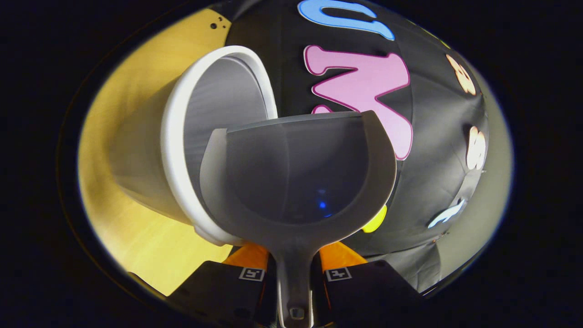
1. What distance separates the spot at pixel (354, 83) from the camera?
29.0 centimeters
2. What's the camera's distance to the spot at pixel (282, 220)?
14.8 centimeters
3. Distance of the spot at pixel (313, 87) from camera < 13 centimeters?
No
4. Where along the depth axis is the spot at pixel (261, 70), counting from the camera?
14.0 centimeters
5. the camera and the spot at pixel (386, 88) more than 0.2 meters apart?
Yes
